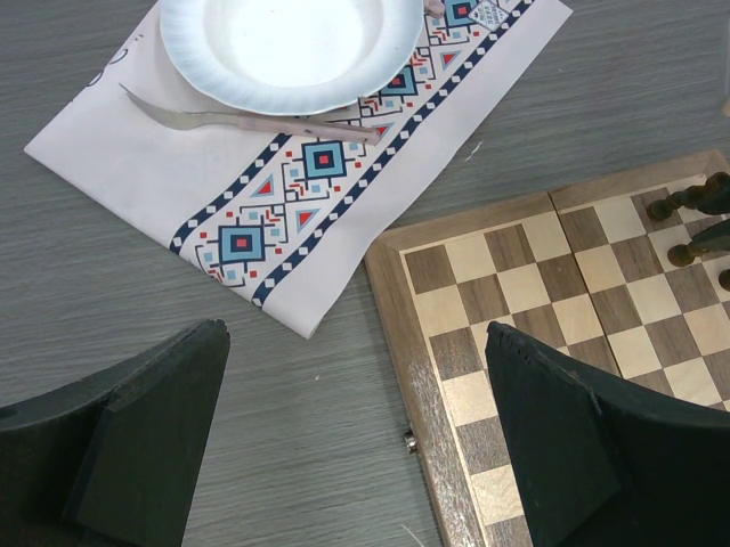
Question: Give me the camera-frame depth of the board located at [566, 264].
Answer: about 0.316 m

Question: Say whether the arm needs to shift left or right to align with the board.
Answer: right

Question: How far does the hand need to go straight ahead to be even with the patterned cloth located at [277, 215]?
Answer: about 0.176 m

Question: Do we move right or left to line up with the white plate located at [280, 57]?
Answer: left

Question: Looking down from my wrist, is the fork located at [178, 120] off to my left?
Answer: yes

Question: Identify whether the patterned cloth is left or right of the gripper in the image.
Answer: left

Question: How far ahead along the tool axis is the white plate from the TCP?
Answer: about 0.295 m

